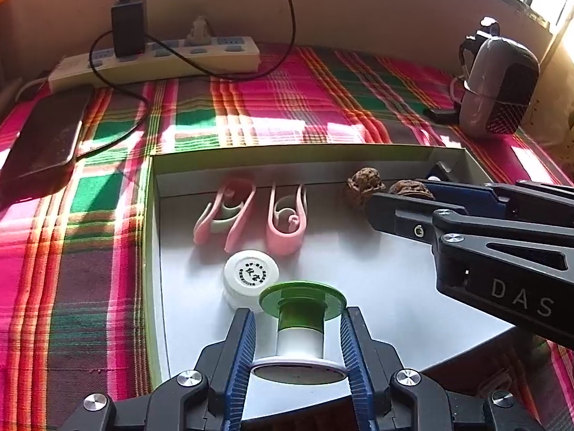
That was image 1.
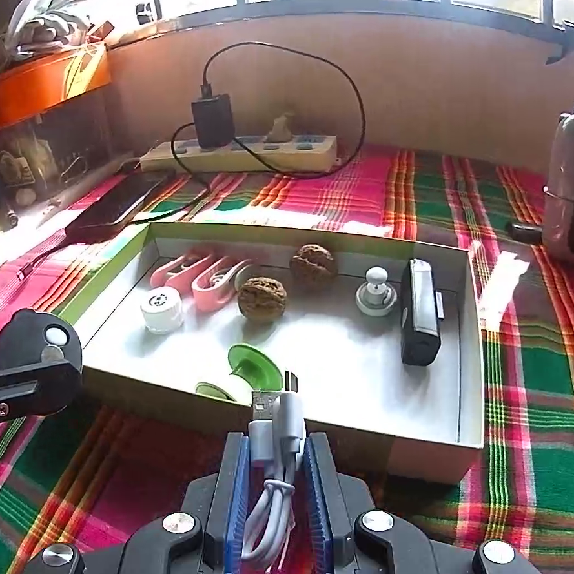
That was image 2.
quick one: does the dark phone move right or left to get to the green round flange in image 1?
Right

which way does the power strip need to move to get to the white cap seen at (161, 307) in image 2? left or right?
Left

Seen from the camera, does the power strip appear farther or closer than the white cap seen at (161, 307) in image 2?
Farther

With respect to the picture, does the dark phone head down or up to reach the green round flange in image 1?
Down

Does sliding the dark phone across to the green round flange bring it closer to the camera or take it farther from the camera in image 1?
Closer

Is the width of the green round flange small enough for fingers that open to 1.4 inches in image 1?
Yes

